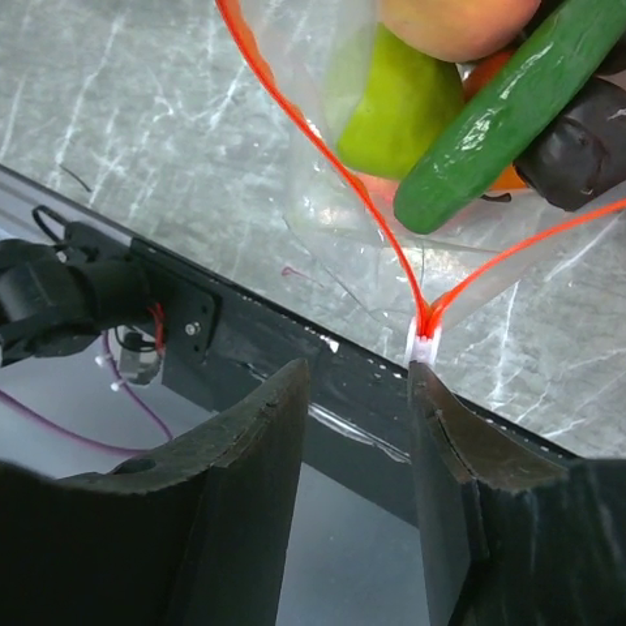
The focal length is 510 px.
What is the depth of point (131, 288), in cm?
45.5
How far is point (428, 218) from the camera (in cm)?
22.1
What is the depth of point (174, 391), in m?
0.502
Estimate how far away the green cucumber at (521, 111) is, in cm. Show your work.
True span ≈ 2.6 cm
Edge pixels: (490, 82), (542, 130)
Apparent span = √((542 − 490)² + (130 − 82)²) = 71 px
Distance = focal length × true span / apparent span = 510 × 2.6 / 71 = 18.7 cm
